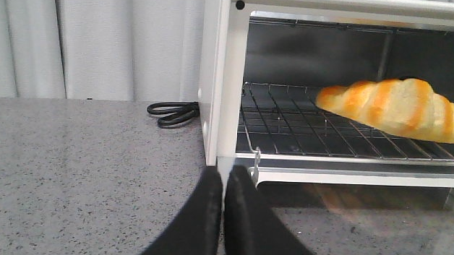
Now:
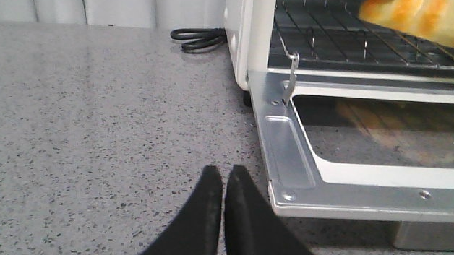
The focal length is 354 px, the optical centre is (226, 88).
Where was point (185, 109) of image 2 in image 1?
[158, 193]
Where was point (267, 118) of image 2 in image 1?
hidden
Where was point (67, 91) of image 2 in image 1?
[45, 177]
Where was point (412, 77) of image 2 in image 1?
[364, 160]
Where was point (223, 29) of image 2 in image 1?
[197, 104]
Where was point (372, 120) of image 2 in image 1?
[333, 199]
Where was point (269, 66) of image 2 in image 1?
[236, 151]
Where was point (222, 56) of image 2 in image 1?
[196, 131]
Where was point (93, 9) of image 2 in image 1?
[73, 84]
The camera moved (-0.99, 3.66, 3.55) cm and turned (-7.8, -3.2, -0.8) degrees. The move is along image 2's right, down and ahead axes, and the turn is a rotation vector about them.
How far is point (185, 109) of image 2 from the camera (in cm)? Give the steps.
Same point in image 1: (158, 193)
Lens distortion: small
Corrected for the turn = (158, 193) rotated by (7.8, 3.2, 0.8) degrees = (179, 141)
Shift in y = 141 - 109 = 32 px
Pixels from centre = 141 - 88 = 53 px
Depth = (focal length * move down - pixels from centre * move ahead) / shift = (354 * 3.66 - 53 * 3.55) / 32 = (1295.64 - 188.15) / 32 = 1107.49 / 32 = 34.6 cm
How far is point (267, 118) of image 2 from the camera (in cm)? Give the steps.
Same point in image 1: hidden, so can't triangulate
Depth by eye ~ 26.4 cm
